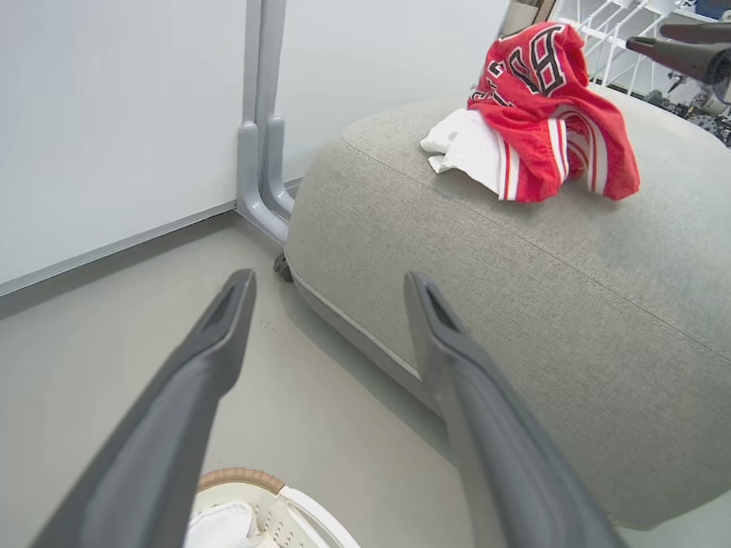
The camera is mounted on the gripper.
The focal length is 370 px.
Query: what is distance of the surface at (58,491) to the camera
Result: about 366 millimetres
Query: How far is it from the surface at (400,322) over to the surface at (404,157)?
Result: about 195 millimetres
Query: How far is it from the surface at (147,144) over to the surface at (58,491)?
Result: about 459 millimetres
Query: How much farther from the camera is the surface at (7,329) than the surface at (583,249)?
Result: about 102 millimetres
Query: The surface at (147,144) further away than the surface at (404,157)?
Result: yes
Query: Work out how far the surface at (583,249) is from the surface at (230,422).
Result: about 456 millimetres
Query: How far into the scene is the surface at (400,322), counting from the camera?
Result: about 461 millimetres
